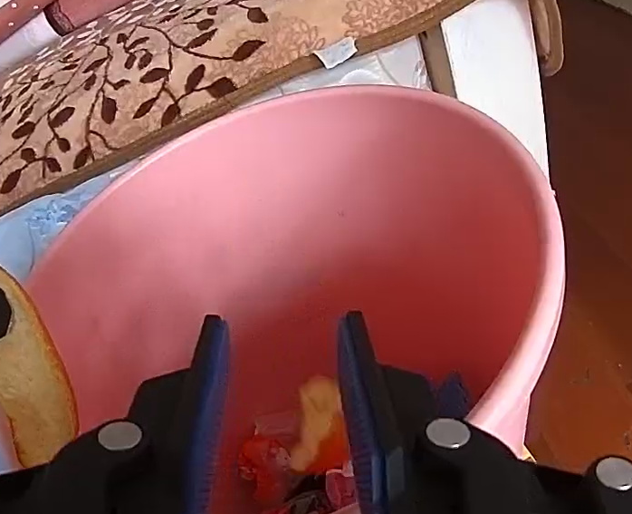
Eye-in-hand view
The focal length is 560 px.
**which is deeper point <183, 446> or the round pink plastic bin at <473, 157>**
round pink plastic bin at <473, 157>

**Could you estimate how far point <598, 312> is from the camera, in cm? Number only.**
68.2

**If I'm looking through this camera, how far away is point <320, 63>, in cm? Number only.**
43.4

